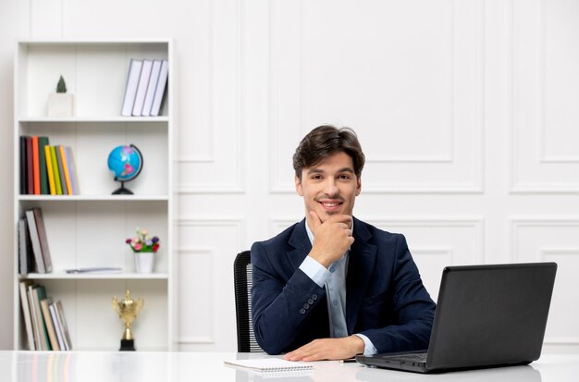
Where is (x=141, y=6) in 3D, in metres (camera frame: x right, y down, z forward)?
(-0.77, -0.96, 4.30)

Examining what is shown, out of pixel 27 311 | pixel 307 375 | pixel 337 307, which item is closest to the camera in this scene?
pixel 307 375

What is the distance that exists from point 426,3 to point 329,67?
596mm

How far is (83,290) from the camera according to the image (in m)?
4.28

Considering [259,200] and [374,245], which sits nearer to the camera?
[374,245]

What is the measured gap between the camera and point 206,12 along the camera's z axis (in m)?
4.29

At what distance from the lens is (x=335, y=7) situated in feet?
14.0

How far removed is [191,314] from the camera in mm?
4246

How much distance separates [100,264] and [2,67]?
1146 millimetres

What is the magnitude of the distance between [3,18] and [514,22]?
2.65 meters

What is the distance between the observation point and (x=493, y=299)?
1613 millimetres

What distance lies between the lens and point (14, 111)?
412 centimetres

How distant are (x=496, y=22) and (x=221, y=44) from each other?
4.63ft

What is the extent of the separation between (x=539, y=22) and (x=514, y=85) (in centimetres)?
35

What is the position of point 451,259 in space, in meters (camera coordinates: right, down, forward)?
(0.83, 0.35, 4.22)

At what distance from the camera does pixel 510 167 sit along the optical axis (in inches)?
166

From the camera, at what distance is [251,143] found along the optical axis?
168 inches

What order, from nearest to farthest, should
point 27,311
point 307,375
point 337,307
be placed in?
point 307,375 < point 337,307 < point 27,311

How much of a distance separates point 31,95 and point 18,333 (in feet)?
3.98

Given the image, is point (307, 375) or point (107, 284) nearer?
point (307, 375)

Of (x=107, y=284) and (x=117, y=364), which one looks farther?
(x=107, y=284)

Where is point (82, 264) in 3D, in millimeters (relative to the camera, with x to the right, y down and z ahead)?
(-1061, 380, 4254)

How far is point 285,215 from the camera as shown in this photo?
424cm
